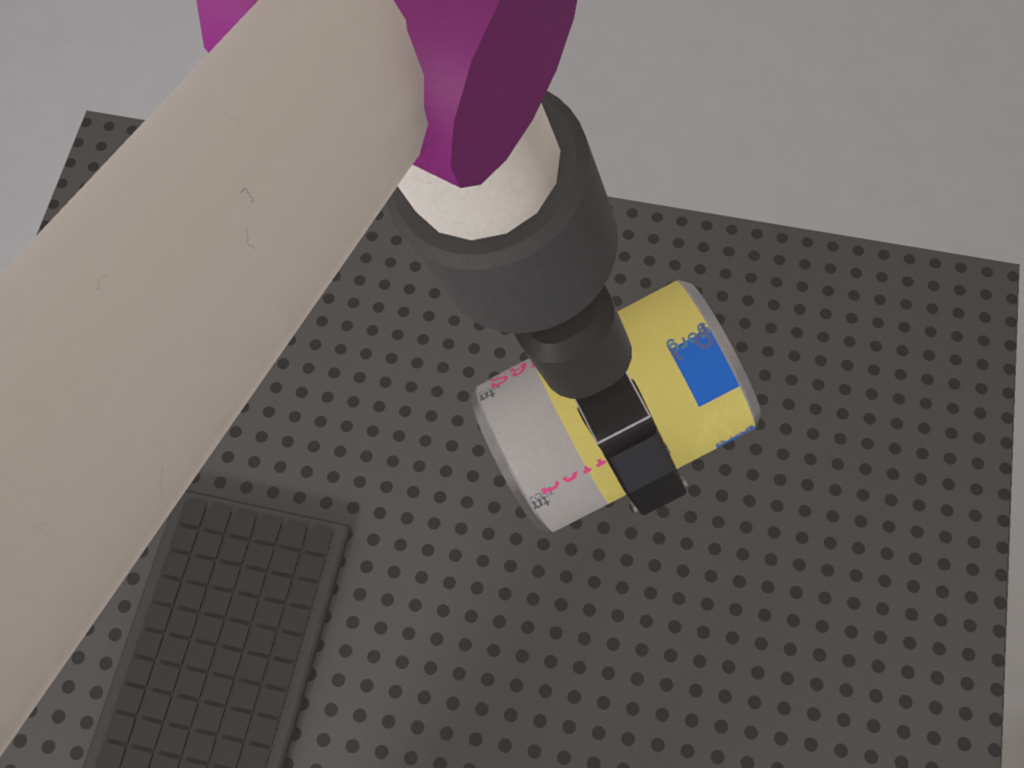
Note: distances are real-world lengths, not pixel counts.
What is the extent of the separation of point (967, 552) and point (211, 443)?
75.8 cm

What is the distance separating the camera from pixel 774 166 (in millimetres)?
1801

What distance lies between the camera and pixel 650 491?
1.351 ft

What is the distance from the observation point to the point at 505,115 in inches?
9.70

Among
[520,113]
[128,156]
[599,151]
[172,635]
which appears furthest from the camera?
[599,151]

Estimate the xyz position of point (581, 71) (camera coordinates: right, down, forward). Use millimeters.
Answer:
(113, -508, 1872)

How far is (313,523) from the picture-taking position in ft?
2.724

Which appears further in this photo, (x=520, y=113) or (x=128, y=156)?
(x=520, y=113)

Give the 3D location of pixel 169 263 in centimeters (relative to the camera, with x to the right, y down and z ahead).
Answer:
(-5.2, -1.8, 17.4)

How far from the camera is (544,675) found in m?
0.802

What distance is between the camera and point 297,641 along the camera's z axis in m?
0.796

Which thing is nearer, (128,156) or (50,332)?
(50,332)

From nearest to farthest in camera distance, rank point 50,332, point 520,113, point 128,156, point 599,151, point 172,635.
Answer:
1. point 50,332
2. point 128,156
3. point 520,113
4. point 172,635
5. point 599,151

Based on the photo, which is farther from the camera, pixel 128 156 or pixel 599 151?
pixel 599 151

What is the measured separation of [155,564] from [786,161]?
129.0cm

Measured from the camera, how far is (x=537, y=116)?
0.281 metres

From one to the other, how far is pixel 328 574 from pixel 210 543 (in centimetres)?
8.8

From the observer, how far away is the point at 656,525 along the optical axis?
0.842m

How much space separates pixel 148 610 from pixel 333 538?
13.6cm

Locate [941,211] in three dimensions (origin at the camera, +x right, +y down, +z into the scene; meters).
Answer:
(0.659, -0.265, 1.768)

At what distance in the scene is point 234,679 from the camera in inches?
31.07

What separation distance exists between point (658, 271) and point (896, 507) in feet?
0.839

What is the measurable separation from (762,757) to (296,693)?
0.319m
